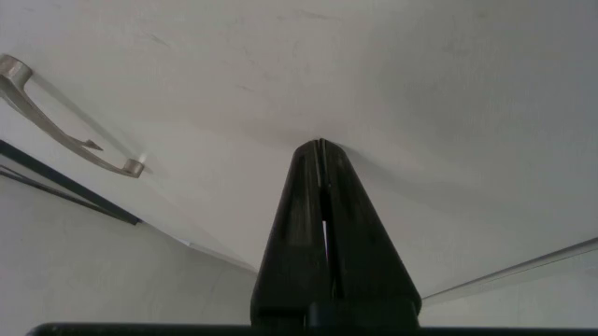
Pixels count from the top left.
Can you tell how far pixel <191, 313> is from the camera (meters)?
0.819 m

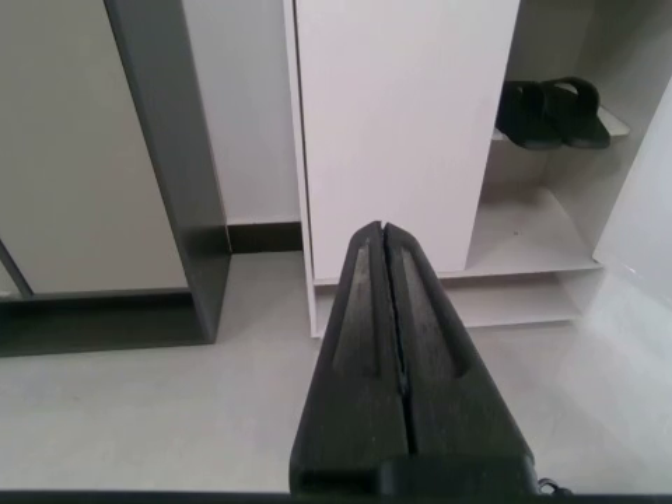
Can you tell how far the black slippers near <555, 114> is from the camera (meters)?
0.572 m

